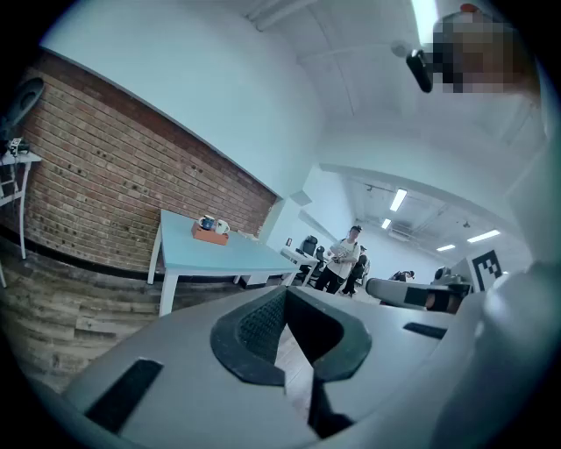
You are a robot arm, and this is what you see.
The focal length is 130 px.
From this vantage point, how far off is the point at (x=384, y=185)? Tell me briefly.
Roughly 2.64 meters.
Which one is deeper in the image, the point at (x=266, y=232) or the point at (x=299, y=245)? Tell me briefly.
The point at (x=299, y=245), it's more distant.
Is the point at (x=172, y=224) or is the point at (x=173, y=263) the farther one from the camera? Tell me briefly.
The point at (x=172, y=224) is the more distant one.
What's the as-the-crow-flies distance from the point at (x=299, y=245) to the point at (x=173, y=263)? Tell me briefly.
Approximately 2.58 meters.
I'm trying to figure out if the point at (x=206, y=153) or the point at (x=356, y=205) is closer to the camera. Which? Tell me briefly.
The point at (x=206, y=153) is nearer the lens.
